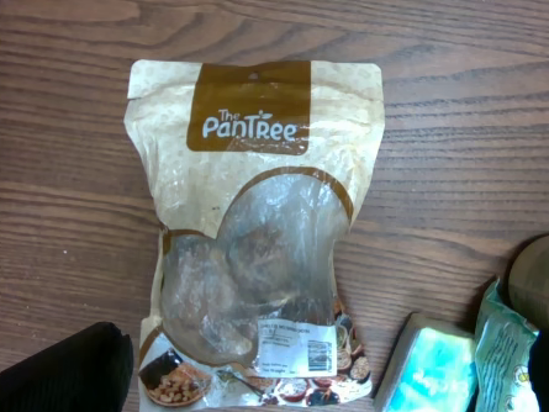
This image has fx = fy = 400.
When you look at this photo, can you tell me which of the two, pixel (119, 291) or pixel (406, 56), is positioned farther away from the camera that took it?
pixel (119, 291)
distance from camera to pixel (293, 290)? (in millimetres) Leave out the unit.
238
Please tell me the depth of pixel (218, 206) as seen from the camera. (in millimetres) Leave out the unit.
233
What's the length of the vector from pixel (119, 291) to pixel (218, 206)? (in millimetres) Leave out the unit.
107
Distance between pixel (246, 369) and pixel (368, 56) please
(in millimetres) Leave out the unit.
212
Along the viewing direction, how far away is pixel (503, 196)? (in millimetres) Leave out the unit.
251
